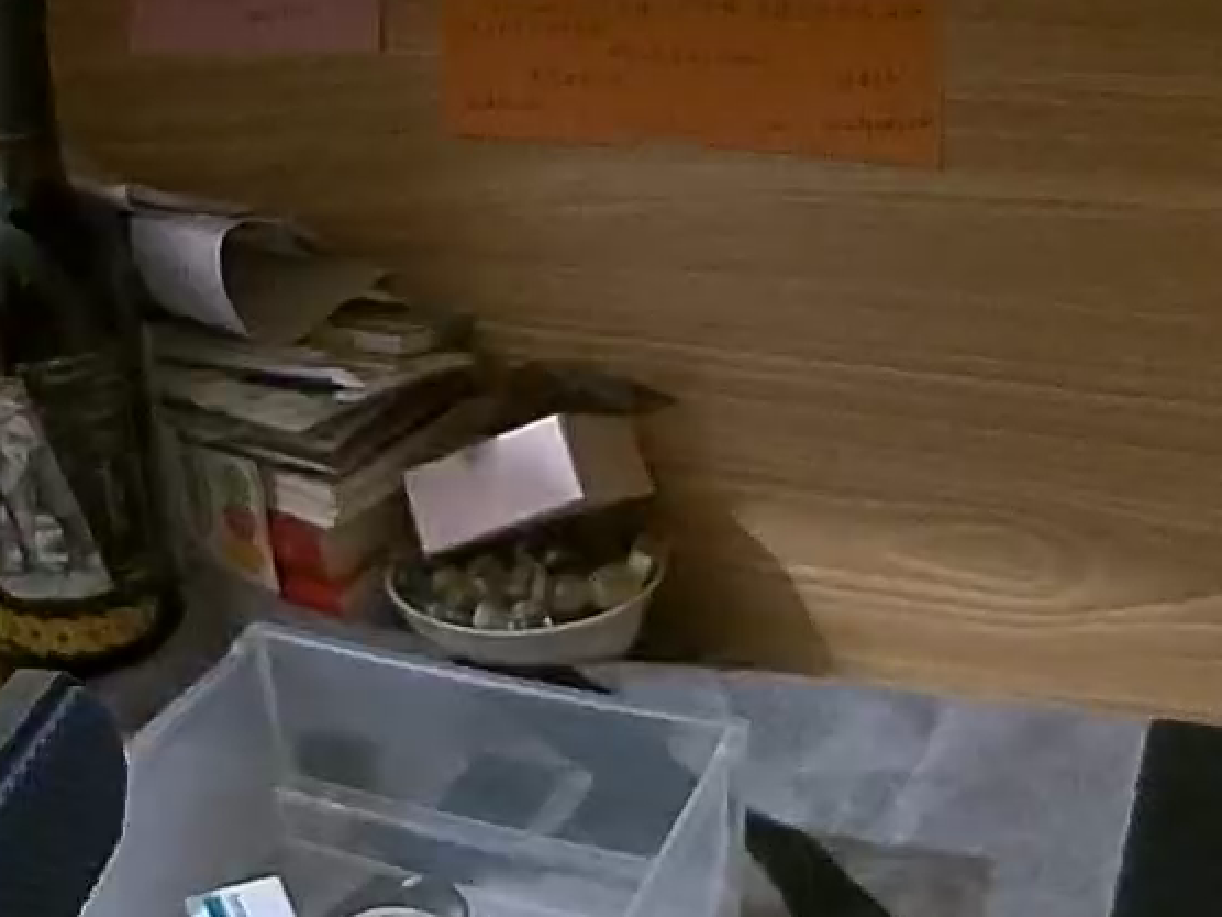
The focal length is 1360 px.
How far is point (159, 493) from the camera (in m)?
0.483
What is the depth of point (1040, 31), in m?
0.460
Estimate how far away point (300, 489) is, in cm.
49.9
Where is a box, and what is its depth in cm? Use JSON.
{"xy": [554, 469], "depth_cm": 49.8}
